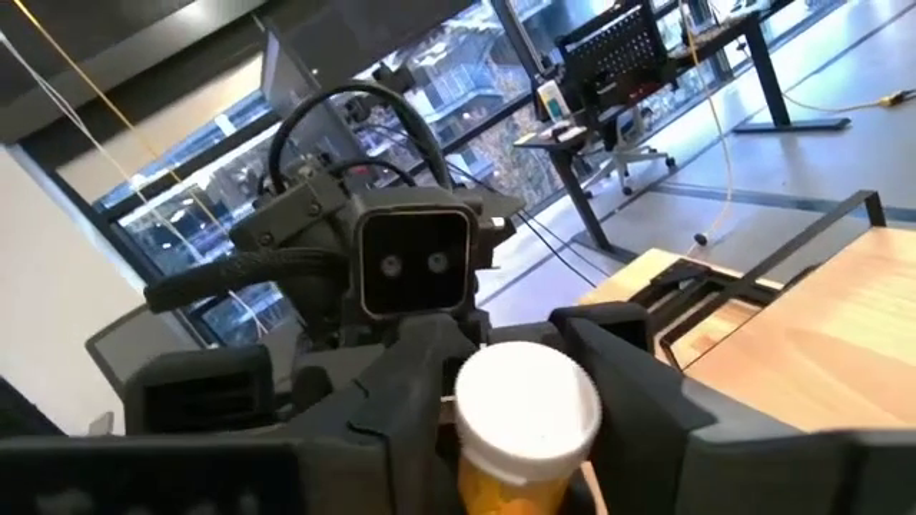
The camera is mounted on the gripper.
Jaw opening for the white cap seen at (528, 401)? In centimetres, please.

2.5 centimeters

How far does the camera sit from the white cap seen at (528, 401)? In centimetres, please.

8.1 centimeters

